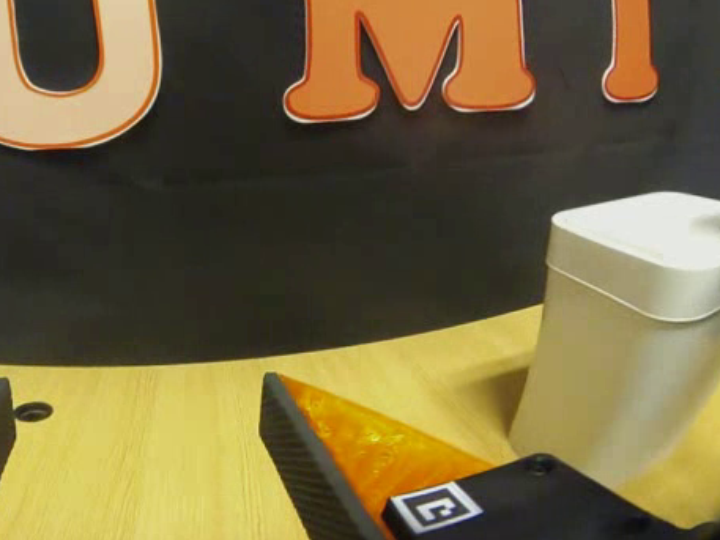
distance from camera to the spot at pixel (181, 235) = 56.6 centimeters.
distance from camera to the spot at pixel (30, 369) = 59.0 centimeters.
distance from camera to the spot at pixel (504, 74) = 61.0 centimeters.
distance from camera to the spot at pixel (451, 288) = 74.0 centimeters.
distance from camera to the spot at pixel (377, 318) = 71.8 centimeters.
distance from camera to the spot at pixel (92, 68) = 44.6 centimeters.
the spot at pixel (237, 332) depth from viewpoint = 65.6 centimeters.
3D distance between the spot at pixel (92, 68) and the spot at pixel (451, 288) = 58.3 centimeters.
